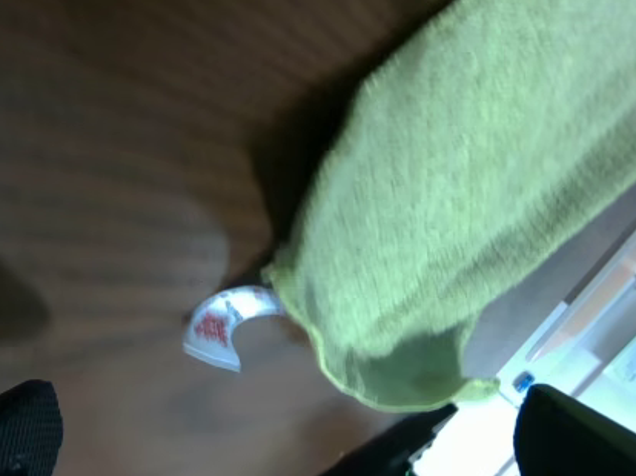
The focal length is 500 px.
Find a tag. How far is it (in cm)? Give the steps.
Position in the image: (240, 304)
Edge pixels: (201, 360), (258, 288)
Size in the image = √((258 - 201)² + (360 - 288)²) = 92 px
True size ≈ 2.8 cm
Depth = focal length · true size / size in the image = 500 · 2.8 / 92 = 15.2 cm
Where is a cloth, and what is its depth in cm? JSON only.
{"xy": [530, 105], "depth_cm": 18.7}
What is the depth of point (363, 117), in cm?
12.7
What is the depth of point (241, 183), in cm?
11.8
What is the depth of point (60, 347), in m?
0.111
